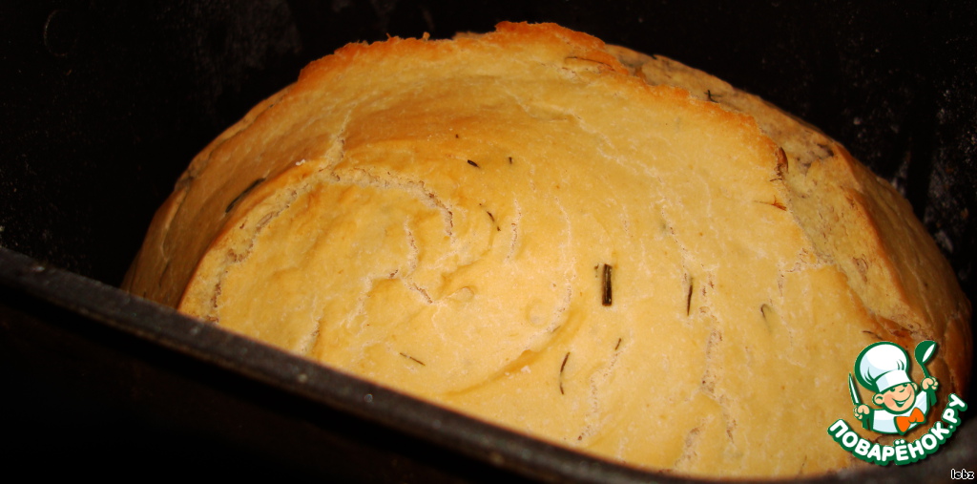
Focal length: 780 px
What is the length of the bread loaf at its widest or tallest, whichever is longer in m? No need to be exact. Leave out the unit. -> 0.17
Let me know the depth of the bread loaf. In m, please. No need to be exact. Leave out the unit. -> 0.16
